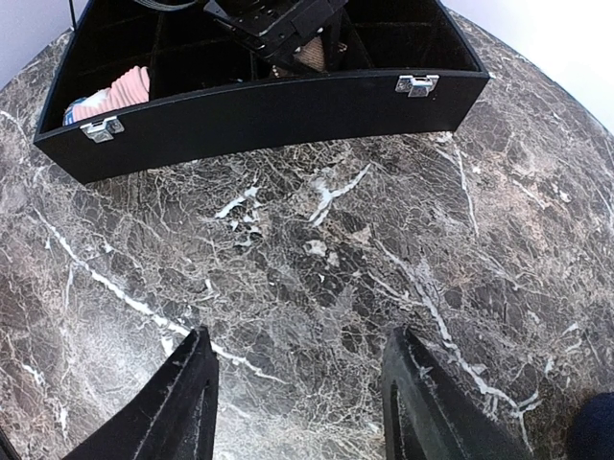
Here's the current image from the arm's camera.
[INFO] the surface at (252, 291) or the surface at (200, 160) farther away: surface at (200, 160)
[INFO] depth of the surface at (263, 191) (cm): 25.2
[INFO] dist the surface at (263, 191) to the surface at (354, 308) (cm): 11.1
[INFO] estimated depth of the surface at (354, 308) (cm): 22.4
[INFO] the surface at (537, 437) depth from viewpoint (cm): 18.3
